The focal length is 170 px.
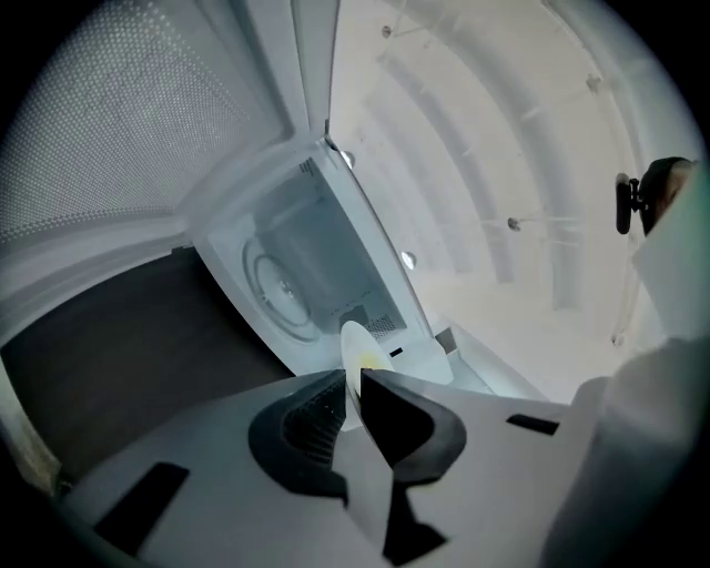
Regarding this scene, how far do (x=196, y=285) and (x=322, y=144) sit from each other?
0.252 meters

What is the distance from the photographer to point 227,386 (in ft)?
0.533

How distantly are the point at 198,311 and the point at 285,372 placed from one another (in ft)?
0.557

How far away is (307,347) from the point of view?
0.949 feet

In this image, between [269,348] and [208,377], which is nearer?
[208,377]

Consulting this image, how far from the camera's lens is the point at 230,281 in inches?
8.52

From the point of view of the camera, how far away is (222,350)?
18.2 centimetres

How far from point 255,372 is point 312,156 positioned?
30.4cm

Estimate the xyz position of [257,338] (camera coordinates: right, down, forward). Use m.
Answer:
(-0.154, 0.083, 0.249)

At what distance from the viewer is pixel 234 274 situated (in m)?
0.219

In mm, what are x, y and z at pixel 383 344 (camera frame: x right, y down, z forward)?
(51, 94, 272)

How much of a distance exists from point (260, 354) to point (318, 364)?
0.108 meters

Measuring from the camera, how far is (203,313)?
18.2 cm

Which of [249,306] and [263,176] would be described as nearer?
[263,176]

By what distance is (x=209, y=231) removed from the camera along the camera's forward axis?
19.0cm

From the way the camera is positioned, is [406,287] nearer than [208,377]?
No

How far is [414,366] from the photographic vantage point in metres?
0.269

